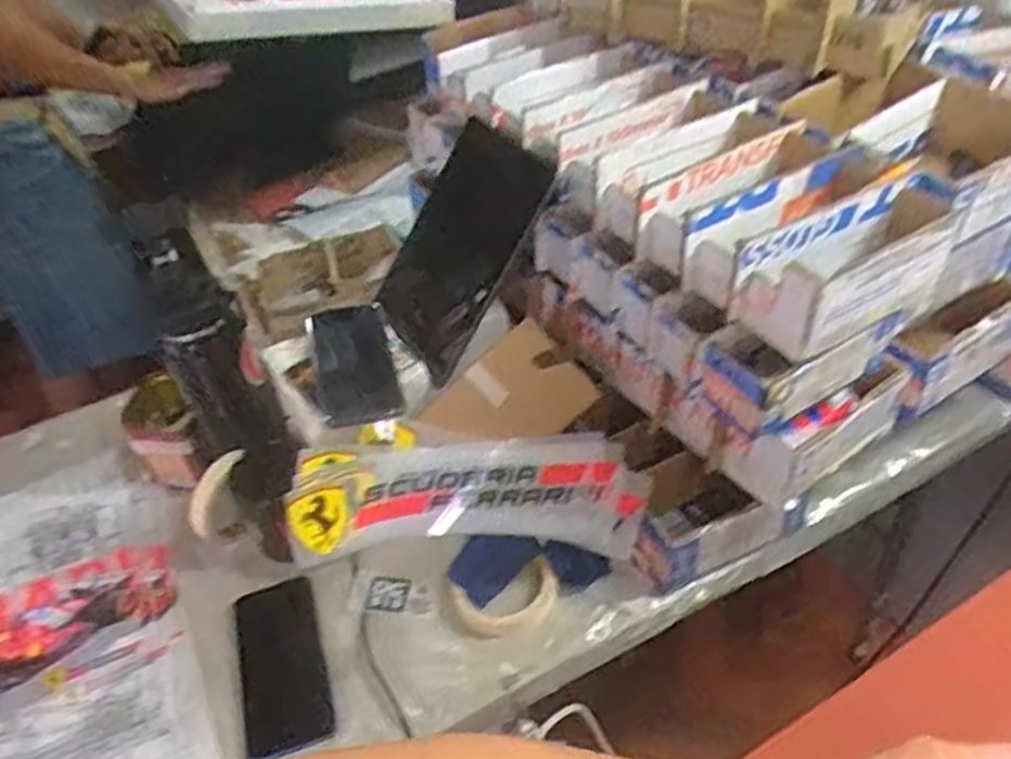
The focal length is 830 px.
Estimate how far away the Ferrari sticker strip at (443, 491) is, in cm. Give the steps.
Edges: (283, 500), (649, 494)
True size ~ 36.8 cm
Apparent size = sqrt((649 - 283)**2 + (500 - 494)**2) = 366 px
Depth = focal length * true size / apparent size = 830 * 36.8 / 366 = 83.5 cm
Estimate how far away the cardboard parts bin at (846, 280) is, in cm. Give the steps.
Edges: (741, 324), (954, 193)
True size ~ 20.1 cm
Apparent size = sqrt((954 - 741)**2 + (324 - 193)**2) = 250 px
Depth = focal length * true size / apparent size = 830 * 20.1 / 250 = 66.7 cm
